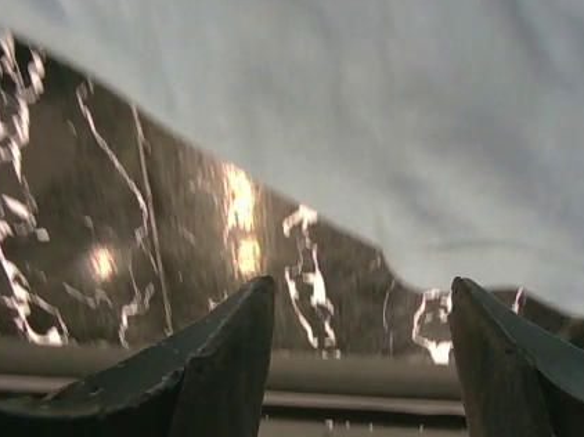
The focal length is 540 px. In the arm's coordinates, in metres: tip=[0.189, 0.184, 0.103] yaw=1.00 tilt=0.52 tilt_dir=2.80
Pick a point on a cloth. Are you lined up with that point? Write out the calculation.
Cloth: pixel (406, 56)
Where the gripper would land: (388, 199)
Error right in the picture ≈ 0.006 m
Error up in the picture ≈ 0.057 m
Picture right, in the arm's axes = (cos(yaw), sin(yaw)) = (cos(1.00), sin(1.00)) = (0.540, 0.841)
Picture up, in the arm's axes = (-sin(yaw), cos(yaw)) = (-0.841, 0.540)
Move = error right × picture right + error up × picture up = 0.006 × (0.540, 0.841) + 0.057 × (-0.841, 0.540) = (-0.045, 0.036) m
New position = tip + move = (0.189, 0.184) + (-0.045, 0.036) = (0.144, 0.220) m
Length of the move = √((-0.045)² + 0.036²) = 0.058 m
Lined up (within 0.02 m)? 0.058 ≥ 0.02, so no
